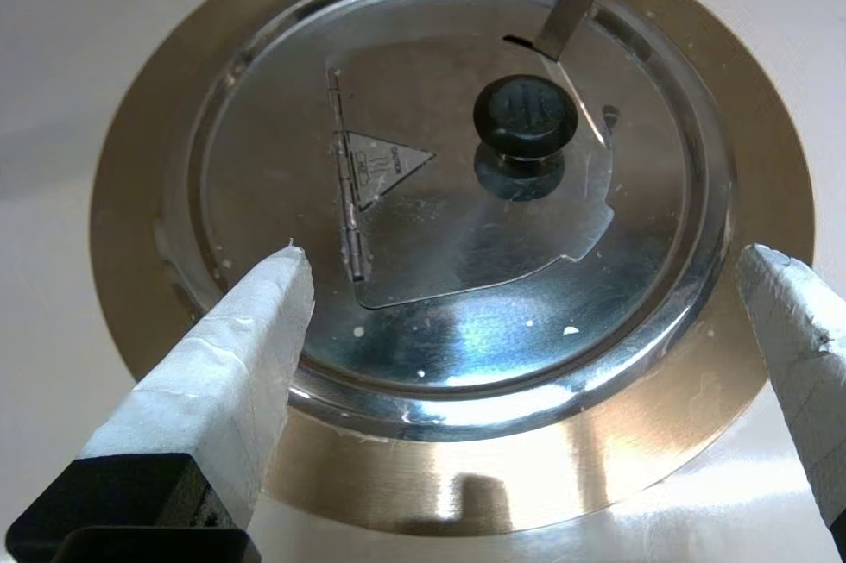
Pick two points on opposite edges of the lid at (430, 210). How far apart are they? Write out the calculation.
True size ≈ 23.5 cm
Edge pixels: (162, 210), (728, 210)
Apparent size = 728 - 162 = 566 px
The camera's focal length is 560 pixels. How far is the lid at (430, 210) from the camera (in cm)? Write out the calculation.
Depth = focal length · true size / apparent size = 560 · 23.5 / 566 = 23.3 cm
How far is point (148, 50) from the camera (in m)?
0.268
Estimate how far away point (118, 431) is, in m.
0.076
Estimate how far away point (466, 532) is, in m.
0.186
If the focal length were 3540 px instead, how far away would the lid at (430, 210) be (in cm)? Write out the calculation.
Depth = focal length · true size / apparent size = 3540 · 23.5 / 566 = 147.0 cm
